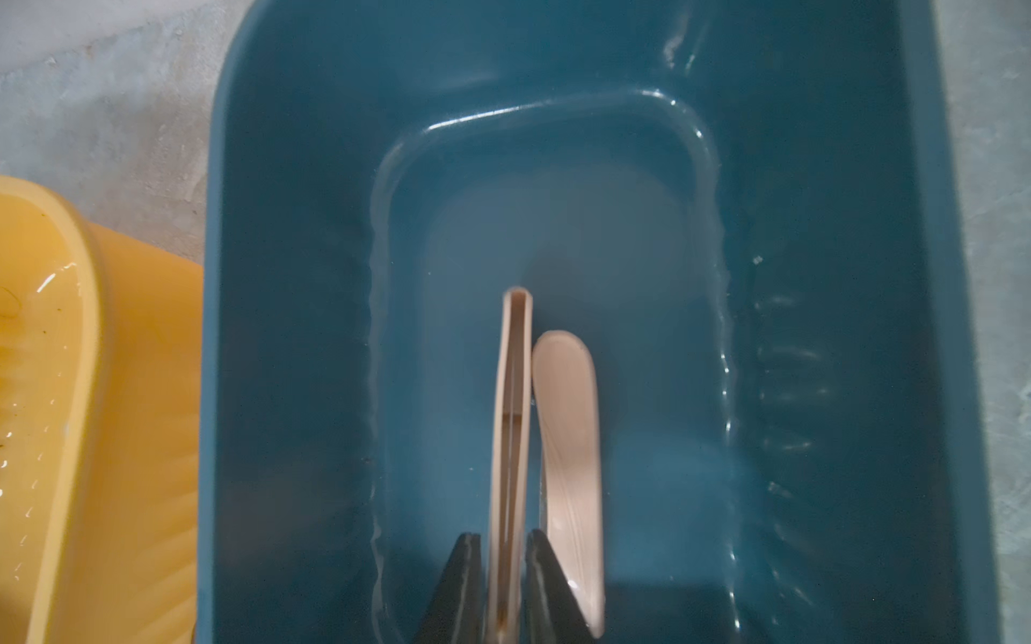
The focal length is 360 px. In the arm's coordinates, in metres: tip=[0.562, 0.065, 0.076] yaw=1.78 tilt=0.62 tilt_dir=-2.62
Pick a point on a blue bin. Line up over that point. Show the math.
Blue bin: at (682, 164)
Going straight down, the gripper lands at: (503, 545)
Error right in the picture ≈ 0.058 m
Error up in the picture ≈ 0.114 m
Picture right, in the arm's axes = (cos(yaw), sin(yaw)) = (cos(1.78), sin(1.78)) = (-0.208, 0.978)
Picture up, in the arm's axes = (-sin(yaw), cos(yaw)) = (-0.978, -0.208)
Move = error right · picture right + error up · picture up = 0.058 · (-0.208, 0.978) + 0.114 · (-0.978, -0.208) = (-0.124, 0.033) m
New position = tip + move = (0.562, 0.065) + (-0.124, 0.033) = (0.438, 0.098) m
Distance to move = √((-0.124)² + 0.033²) = 0.128 m
Lined up already (within 0.02 m)? 0.128 ≥ 0.02, so no
